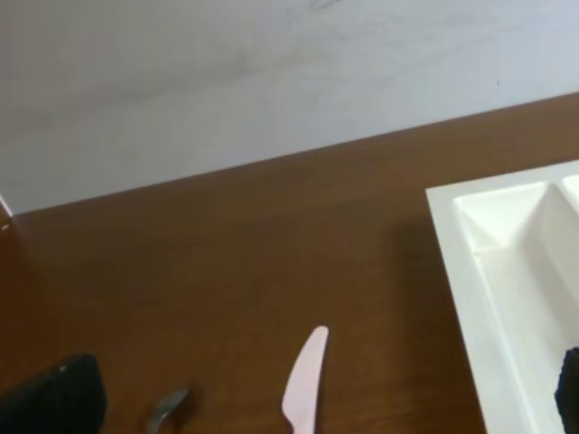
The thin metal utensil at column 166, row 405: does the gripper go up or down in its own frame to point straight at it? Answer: down
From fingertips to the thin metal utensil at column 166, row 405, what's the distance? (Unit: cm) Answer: ~25.7 centimeters
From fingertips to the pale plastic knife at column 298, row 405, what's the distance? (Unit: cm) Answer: ~21.4 centimeters
